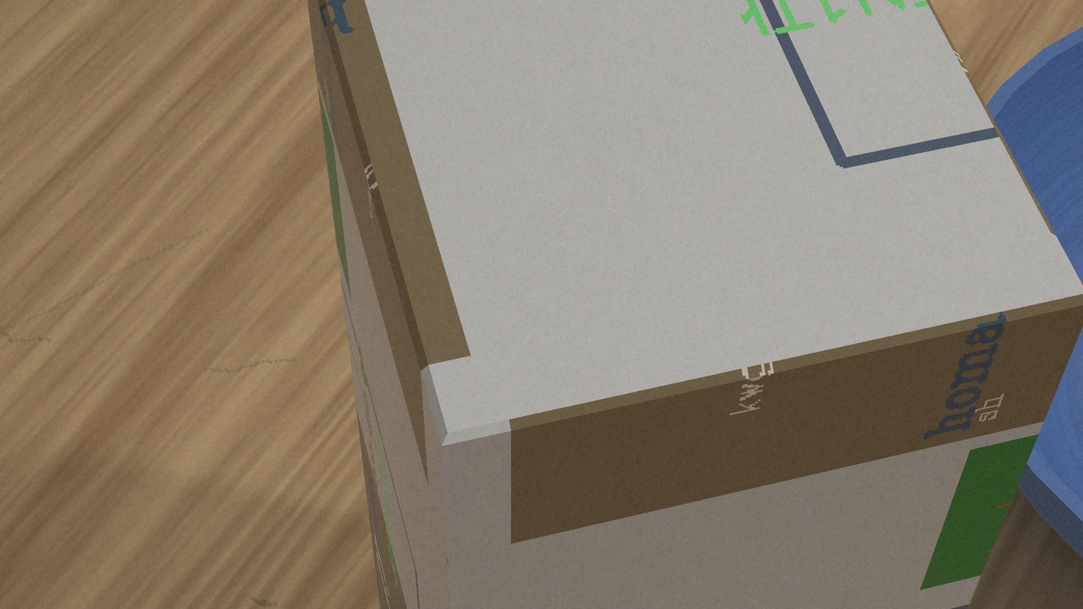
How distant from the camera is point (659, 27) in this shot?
0.213m

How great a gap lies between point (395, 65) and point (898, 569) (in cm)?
8.4

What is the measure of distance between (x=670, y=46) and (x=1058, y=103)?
0.757 feet

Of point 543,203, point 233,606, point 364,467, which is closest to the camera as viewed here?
point 543,203

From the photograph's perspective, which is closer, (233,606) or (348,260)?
(348,260)

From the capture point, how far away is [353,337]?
10.74 inches

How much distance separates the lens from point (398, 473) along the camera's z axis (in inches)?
9.55

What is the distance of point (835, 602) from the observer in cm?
23.3

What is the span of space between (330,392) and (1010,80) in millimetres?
159

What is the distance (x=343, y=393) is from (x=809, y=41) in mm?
223

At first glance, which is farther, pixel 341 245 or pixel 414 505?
pixel 341 245

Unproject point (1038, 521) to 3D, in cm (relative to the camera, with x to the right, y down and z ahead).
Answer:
(10.3, 4.5, 40.1)

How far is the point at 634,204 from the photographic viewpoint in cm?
19.8

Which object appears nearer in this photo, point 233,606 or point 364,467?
point 364,467

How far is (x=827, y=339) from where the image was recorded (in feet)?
0.618

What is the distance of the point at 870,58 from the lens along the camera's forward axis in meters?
0.210

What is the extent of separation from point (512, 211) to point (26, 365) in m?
0.249

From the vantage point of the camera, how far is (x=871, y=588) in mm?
233

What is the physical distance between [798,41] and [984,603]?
20.8cm

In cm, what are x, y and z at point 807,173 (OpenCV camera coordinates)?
(2.8, -1.4, 20.1)

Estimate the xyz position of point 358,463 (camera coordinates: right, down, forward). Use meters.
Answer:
(-0.038, 0.033, 0.407)

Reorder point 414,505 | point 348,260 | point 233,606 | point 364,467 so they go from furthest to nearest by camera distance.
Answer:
point 233,606 → point 364,467 → point 348,260 → point 414,505

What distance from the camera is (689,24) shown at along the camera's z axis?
21.3 centimetres
